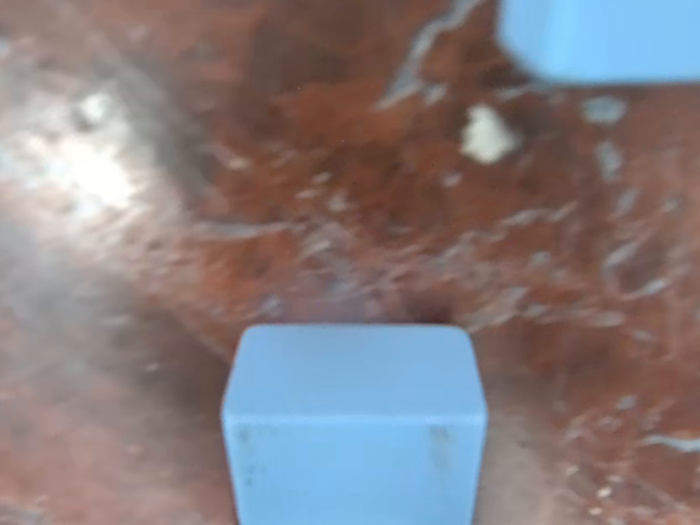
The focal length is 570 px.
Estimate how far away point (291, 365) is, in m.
0.065
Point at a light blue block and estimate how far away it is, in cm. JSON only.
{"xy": [354, 409], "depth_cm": 6.0}
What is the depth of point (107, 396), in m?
0.077
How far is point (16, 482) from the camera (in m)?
0.084
